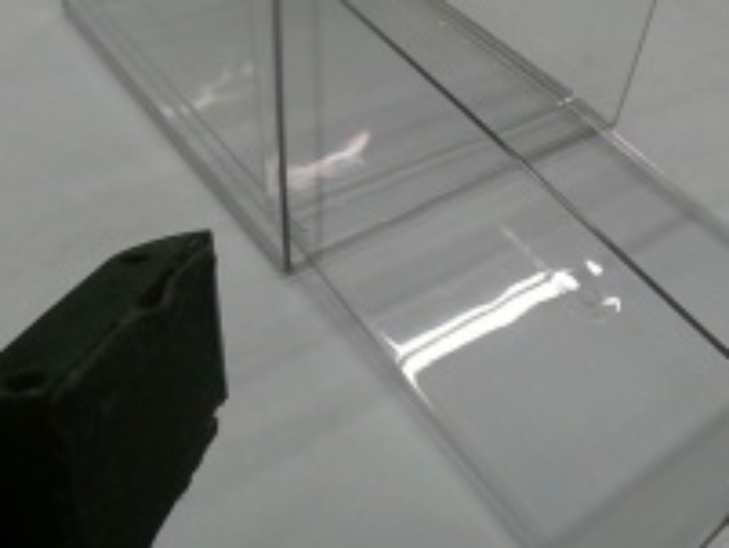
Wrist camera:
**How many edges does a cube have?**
Twelve

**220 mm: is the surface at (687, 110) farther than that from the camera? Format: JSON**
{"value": true}

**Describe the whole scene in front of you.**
A see-through plastic structure with thin, flat panels and dark-looking edges stretches across the view, with bright reflections shining on it. It rests on a plain, pale grey surface. A dark, blocky gripper finger with a rough edge reaches in from the lower left.

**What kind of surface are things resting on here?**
A plain, light grey surface

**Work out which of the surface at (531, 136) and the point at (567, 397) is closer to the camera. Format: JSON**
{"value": "point at (567, 397)"}

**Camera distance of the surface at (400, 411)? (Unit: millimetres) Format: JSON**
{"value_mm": 222}

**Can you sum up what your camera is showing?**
It shows a transparent plastic object with glossy reflections, with a dark gripper finger at the lower left.

